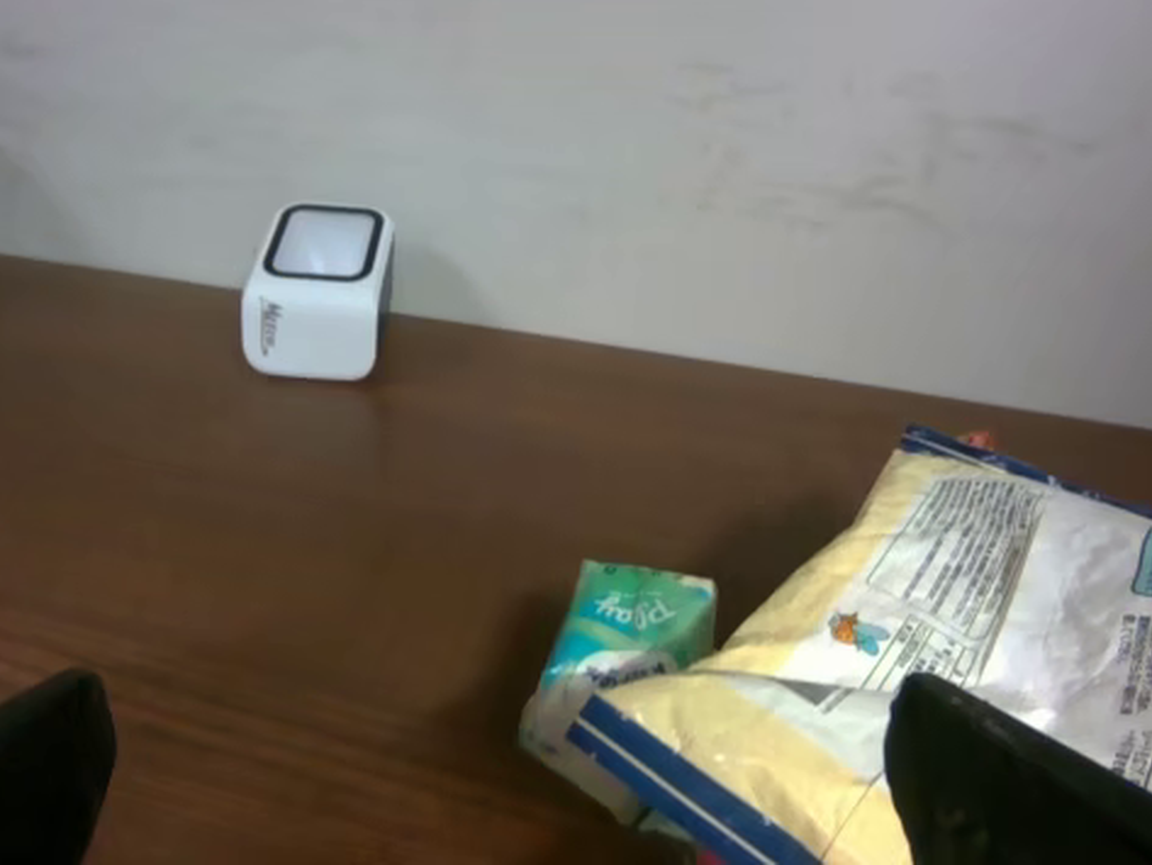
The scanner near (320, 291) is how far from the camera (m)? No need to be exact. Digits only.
0.52
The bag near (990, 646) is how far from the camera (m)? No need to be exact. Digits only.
0.22
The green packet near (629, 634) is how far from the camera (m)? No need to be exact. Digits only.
0.27
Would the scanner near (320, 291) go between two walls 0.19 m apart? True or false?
true
